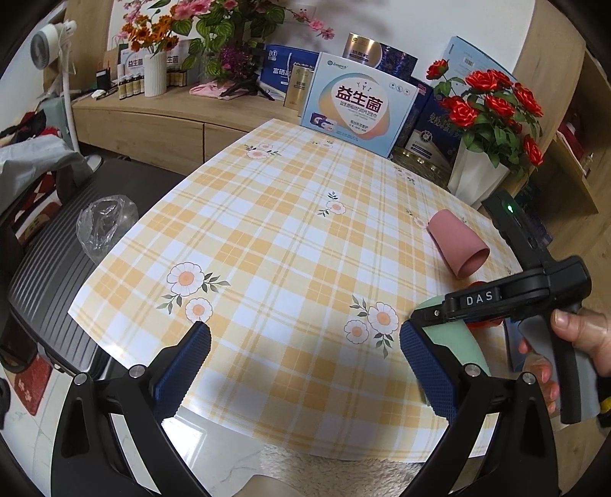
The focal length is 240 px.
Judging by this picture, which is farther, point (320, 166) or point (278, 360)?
point (320, 166)

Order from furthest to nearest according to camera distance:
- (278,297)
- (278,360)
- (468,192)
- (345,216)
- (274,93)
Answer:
(274,93), (468,192), (345,216), (278,297), (278,360)

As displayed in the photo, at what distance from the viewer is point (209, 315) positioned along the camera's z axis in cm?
19.8

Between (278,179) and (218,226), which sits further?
(278,179)

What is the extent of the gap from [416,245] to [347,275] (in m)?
0.150

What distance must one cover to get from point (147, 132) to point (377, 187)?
0.798 metres

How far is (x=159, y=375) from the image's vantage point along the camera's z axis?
0.064 meters

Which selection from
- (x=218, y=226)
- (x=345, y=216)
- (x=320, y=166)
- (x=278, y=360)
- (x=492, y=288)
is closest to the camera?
(x=492, y=288)

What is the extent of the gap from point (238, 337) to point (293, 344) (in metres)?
0.051

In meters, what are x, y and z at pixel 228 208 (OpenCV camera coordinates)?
(-0.098, -0.059, 0.289)

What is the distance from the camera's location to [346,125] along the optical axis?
1.894ft

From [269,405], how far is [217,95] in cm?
90.5

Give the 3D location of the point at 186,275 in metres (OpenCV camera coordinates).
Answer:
(-0.119, 0.022, 0.217)

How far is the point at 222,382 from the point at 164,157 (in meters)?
0.820

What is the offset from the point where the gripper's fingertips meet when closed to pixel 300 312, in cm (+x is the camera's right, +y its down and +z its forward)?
(-0.4, 2.3, 9.5)

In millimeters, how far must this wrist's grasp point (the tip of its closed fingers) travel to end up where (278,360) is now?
86

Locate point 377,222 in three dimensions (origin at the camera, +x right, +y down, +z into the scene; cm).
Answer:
(11.3, -4.9, 34.9)

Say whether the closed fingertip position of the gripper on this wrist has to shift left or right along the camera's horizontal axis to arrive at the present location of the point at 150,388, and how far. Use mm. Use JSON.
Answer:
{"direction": "left", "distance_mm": 53}

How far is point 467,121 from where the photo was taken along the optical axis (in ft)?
1.214

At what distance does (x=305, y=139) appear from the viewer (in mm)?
481

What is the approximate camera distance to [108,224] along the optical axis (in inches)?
14.71

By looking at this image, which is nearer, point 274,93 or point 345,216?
point 345,216

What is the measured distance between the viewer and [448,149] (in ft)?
2.166

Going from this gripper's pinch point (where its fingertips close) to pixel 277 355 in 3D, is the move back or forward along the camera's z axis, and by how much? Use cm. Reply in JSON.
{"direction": "forward", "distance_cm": 6.2}

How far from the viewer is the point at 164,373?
0.216 feet

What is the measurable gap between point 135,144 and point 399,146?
1.000 meters

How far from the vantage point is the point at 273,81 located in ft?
2.255
